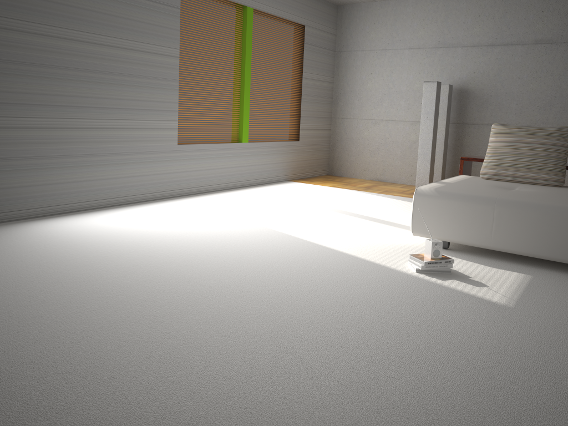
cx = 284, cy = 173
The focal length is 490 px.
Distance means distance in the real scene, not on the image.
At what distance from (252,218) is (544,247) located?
8.90 ft

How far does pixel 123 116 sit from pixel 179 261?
2.46m

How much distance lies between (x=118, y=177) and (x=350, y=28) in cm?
533

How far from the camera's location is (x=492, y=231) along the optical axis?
3959mm

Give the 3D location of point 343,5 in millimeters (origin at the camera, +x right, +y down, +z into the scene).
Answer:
(1088, -3063, 8944)

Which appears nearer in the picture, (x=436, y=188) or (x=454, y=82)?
(x=436, y=188)

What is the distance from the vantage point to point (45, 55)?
4631 millimetres

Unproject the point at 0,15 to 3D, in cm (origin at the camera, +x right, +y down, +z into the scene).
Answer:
(-247, -137, 427)

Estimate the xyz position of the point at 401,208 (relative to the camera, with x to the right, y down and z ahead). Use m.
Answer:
(1.49, 0.43, 6.18)

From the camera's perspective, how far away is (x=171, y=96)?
5956mm

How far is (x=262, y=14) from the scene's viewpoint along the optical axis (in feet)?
24.9

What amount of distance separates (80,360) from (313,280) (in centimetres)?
160

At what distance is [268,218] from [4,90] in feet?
9.04

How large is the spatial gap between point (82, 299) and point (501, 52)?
22.9 feet

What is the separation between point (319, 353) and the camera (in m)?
2.29

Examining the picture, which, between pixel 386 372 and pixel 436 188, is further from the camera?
pixel 436 188

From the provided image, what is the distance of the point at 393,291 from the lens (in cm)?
316

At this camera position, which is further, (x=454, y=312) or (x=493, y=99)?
(x=493, y=99)

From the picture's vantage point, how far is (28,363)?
6.84ft

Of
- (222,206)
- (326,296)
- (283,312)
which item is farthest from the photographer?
(222,206)

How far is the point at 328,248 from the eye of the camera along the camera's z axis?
4.13 metres

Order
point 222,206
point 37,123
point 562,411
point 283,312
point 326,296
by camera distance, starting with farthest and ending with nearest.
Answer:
point 222,206 → point 37,123 → point 326,296 → point 283,312 → point 562,411

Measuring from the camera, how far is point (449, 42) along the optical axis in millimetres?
7923
